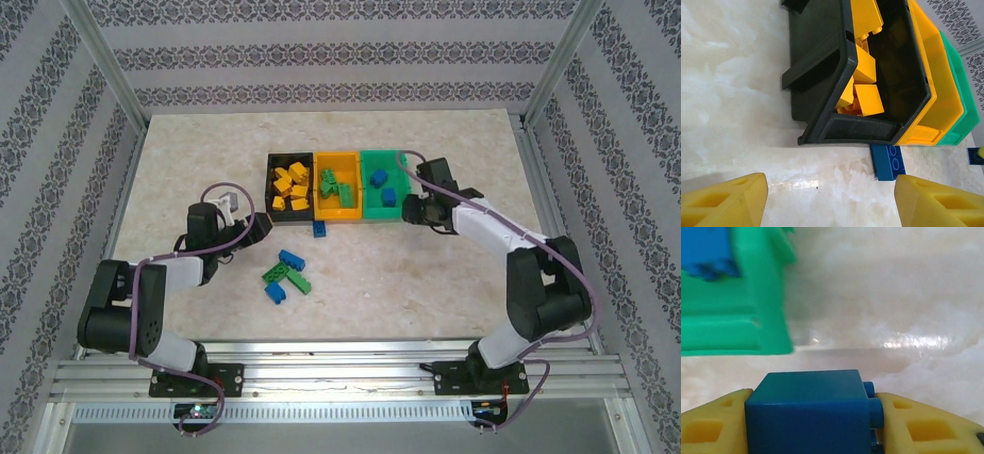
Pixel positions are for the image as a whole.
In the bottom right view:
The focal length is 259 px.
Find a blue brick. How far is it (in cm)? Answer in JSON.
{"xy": [808, 411], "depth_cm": 7.6}
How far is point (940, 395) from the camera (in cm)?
14.5
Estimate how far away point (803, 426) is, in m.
0.076
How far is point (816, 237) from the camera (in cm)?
15.9
